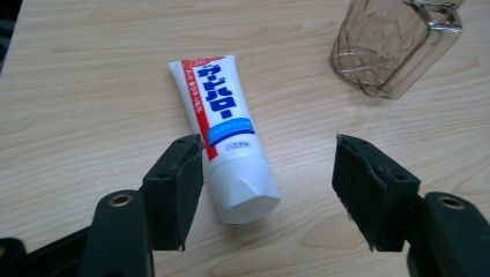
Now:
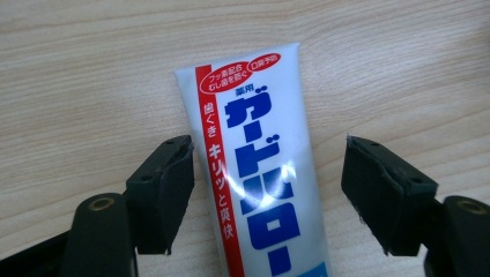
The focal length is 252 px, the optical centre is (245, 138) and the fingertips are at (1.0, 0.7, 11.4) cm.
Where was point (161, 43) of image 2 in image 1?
[158, 58]
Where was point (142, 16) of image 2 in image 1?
[149, 47]
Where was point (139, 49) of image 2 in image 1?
[145, 60]
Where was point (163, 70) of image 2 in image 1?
[160, 69]
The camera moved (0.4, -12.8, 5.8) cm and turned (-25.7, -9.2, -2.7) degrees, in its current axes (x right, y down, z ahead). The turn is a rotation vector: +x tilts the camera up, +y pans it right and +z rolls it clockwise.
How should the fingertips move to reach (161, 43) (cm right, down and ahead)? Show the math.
Same point in image 1: (158, 58)
Lens distortion: small
With the camera's turn undone = (158, 58) rotated by (25.7, 9.2, 2.7) degrees = (191, -96)
Shift in y = -96 - 43 = -139 px
Pixels from centre = -96 - 138 = -234 px
Depth = (focal length * move down - pixels from centre * move ahead) / shift = (252 * (-12.8) - (-234) * 5.8) / (-139) = (-3225.6 - (-1357.2)) / (-139) = -1868.4 / (-139) = 13.4 cm
Right of the camera = (x - centre x) * depth / focal length = (161 - 245) * 13.4 / 252 = -4.5 cm
Down from the camera = (y - centre y) * depth / focal length = (43 - 138) * 13.4 / 252 = -5.1 cm
From the fingertips = (right, down, depth) - fingertips = (-4.5, -5.1, 13.4) - (1.0, 0.7, 11.4) = (-5.5, -5.8, 2.0) cm
Between the fingers? no
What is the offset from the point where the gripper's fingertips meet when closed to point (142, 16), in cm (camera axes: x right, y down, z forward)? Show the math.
Same point in image 1: (149, 47)
Lens distortion: small
With the camera's turn undone = (149, 47) rotated by (25.7, 9.2, 2.7) degrees = (179, -113)
Shift in y = -113 - 16 = -129 px
Pixels from centre = -113 - 138 = -251 px
Depth = (focal length * move down - pixels from centre * move ahead) / shift = (252 * (-12.8) - (-251) * 5.8) / (-129) = (-3225.6 - (-1455.8)) / (-129) = -1769.8 / (-129) = 13.7 cm
Right of the camera = (x - centre x) * depth / focal length = (142 - 245) * 13.7 / 252 = -5.6 cm
Down from the camera = (y - centre y) * depth / focal length = (16 - 138) * 13.7 / 252 = -6.6 cm
From the fingertips = (right, down, depth) - fingertips = (-5.6, -6.6, 13.7) - (1.0, 0.7, 11.4) = (-6.6, -7.3, 2.3) cm
Between the fingers? no
